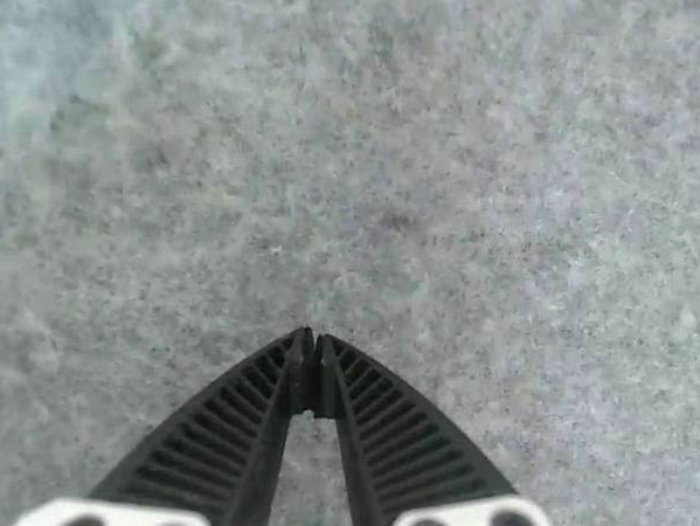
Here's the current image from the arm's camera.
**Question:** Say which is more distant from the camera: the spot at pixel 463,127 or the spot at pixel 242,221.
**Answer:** spot at pixel 463,127

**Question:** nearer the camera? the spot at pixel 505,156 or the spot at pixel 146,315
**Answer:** spot at pixel 146,315

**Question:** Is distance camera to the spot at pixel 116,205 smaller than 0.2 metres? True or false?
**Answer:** True.

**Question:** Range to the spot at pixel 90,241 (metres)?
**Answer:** 0.125

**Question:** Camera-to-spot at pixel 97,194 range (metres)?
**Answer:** 0.126

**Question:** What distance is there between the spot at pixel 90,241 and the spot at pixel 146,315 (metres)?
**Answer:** 0.022

